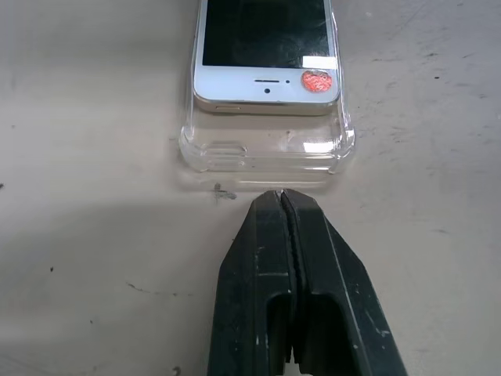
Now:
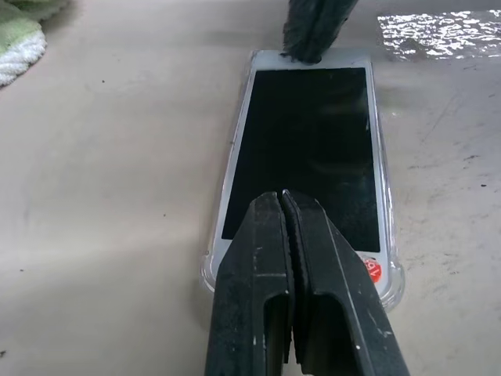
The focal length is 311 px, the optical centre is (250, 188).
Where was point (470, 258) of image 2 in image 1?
[415, 132]
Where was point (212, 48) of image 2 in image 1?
out of view
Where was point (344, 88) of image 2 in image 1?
out of view
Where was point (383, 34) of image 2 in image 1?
out of view
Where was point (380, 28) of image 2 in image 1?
out of view
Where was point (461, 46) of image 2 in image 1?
out of view
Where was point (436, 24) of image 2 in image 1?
out of view
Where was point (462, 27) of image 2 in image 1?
out of view
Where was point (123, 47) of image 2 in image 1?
out of view
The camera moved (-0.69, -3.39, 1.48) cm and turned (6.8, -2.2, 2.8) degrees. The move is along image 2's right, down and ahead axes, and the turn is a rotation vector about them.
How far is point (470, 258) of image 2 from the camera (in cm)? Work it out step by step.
Same point in image 1: (415, 132)
Lens distortion: small
Without the rotation = (415, 132) rotated by (-6.8, 2.2, -2.8) degrees = (426, 160)
Parallax in y = 160 − 258 = -98 px
Pixels from centre = 160 − 188 = -28 px
Depth = (focal length × move down − pixels from centre × move ahead) / parallax = (311 × (-3.39) − (-28) × 1.48) / (-98) = (-1054.29 − (-41.44)) / (-98) = -1012.85 / (-98) = 10.3 cm
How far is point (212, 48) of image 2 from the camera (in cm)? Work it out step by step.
Same point in image 1: out of view, so can't triangulate
Estimated depth ≈ 17.2 cm
